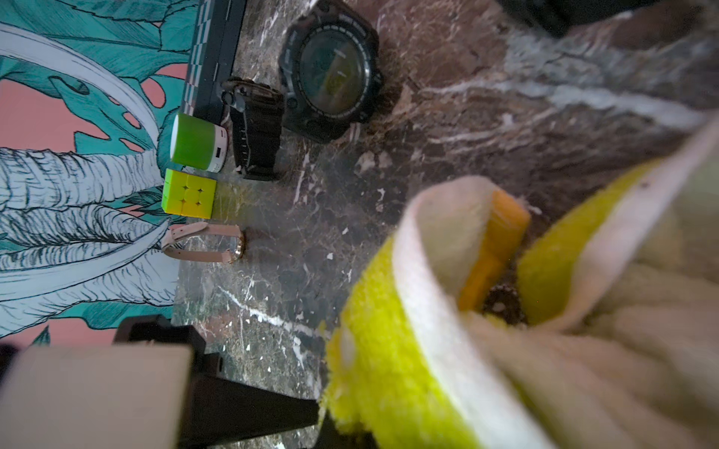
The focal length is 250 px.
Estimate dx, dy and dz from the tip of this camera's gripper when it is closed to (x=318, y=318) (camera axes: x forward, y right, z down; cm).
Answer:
(7.0, -2.5, 0.3)

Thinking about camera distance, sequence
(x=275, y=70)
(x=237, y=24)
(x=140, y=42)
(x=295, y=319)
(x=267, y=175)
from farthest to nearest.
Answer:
(x=140, y=42) > (x=237, y=24) > (x=275, y=70) > (x=267, y=175) > (x=295, y=319)

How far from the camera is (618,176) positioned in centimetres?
7.1

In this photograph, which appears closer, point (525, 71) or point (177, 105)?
point (525, 71)

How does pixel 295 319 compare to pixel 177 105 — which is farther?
pixel 177 105

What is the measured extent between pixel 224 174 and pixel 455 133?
32.7 cm

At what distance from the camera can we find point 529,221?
0.09 metres

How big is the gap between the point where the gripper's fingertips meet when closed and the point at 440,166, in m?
0.09

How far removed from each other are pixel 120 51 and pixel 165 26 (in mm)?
92

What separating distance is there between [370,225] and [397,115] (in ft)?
0.18

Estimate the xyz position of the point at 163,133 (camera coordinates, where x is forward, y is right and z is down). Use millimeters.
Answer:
(493, -378, -178)

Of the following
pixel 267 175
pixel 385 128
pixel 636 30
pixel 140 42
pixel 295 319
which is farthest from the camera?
pixel 140 42

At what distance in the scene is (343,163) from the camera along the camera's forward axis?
16.1 centimetres

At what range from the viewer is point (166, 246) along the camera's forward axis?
0.23 m

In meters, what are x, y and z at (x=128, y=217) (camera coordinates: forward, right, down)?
(0.481, -0.436, -0.025)

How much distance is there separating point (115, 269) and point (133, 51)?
1.223 feet

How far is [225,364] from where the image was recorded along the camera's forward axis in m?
0.28

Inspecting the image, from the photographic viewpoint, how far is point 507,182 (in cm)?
9.2

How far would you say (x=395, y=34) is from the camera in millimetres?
138

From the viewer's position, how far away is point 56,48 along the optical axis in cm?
39.1

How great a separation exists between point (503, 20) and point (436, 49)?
29mm

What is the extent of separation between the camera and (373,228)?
0.14 metres

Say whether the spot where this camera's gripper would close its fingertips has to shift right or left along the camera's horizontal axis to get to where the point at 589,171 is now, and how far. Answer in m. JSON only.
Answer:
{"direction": "right", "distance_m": 0.070}

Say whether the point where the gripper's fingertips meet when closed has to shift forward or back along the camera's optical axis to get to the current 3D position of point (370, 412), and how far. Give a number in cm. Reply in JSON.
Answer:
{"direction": "back", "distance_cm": 3.9}

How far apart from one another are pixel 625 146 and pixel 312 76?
122 mm

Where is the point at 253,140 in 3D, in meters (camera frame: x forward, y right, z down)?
(0.201, -0.082, -0.067)

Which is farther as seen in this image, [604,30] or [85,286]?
[85,286]
